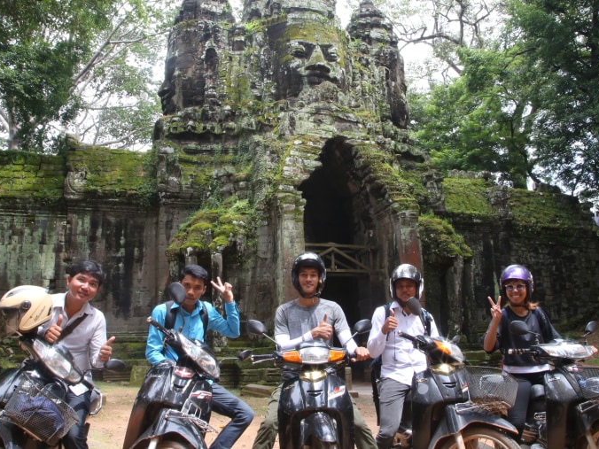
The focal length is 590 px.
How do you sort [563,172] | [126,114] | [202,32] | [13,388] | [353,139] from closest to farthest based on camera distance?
[13,388]
[353,139]
[202,32]
[563,172]
[126,114]

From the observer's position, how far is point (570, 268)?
1840 centimetres

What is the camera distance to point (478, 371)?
393cm

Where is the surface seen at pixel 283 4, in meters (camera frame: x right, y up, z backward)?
(-0.40, 5.67, -15.31)

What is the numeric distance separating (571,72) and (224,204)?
1357 centimetres

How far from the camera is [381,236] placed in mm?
12573

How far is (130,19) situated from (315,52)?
11.9 metres

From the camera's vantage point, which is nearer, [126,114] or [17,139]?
[17,139]

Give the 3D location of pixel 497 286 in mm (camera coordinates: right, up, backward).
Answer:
(5534, -1733, -16562)

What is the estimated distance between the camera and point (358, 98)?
574 inches

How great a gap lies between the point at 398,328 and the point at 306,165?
7.44 meters

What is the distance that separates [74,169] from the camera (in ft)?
47.1

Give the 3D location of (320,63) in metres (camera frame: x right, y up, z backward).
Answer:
(0.49, 3.78, -13.89)

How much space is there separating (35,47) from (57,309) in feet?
51.6

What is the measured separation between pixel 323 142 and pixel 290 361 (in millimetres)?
8930

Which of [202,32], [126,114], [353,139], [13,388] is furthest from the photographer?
[126,114]

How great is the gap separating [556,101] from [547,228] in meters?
4.56

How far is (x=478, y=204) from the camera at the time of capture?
17.5 meters

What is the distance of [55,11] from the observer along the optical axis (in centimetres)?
1135

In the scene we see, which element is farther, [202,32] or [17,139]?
[17,139]

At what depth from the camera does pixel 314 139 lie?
39.8 ft

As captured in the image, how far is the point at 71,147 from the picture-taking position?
49.0 ft

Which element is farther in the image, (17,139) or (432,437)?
(17,139)
